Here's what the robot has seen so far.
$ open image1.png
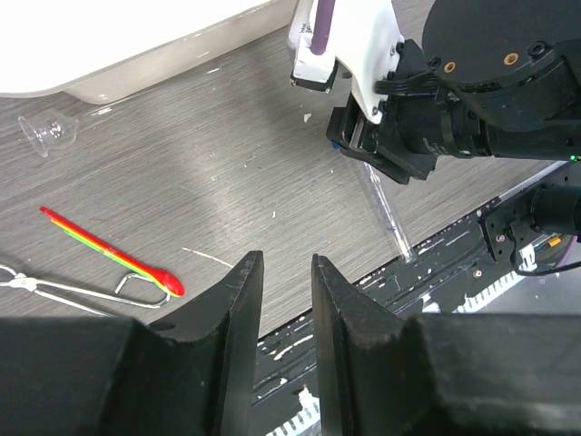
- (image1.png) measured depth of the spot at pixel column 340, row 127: 237 mm
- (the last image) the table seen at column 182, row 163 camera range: 339 mm
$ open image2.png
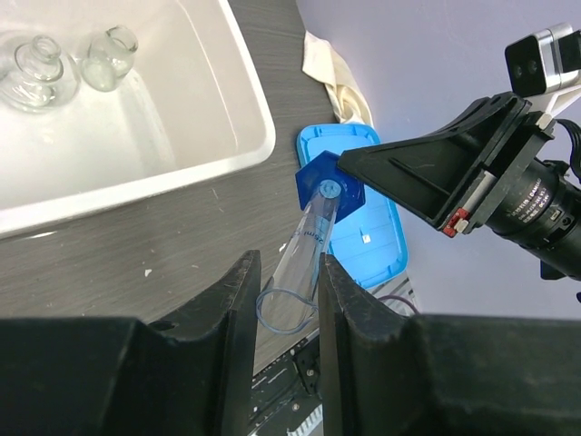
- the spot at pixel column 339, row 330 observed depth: 71 mm
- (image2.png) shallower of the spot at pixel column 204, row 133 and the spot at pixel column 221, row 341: the spot at pixel column 221, row 341
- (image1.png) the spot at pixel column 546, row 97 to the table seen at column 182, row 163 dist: 286 mm
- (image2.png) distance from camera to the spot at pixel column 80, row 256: 387 mm
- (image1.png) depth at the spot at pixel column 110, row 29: 153 mm
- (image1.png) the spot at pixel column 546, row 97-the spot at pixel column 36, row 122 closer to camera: the spot at pixel column 546, row 97
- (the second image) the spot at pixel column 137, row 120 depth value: 465 mm
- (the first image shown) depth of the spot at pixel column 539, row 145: 183 mm
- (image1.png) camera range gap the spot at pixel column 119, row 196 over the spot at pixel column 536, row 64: 204 mm
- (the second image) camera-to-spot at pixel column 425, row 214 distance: 252 mm
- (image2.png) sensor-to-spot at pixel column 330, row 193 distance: 261 mm
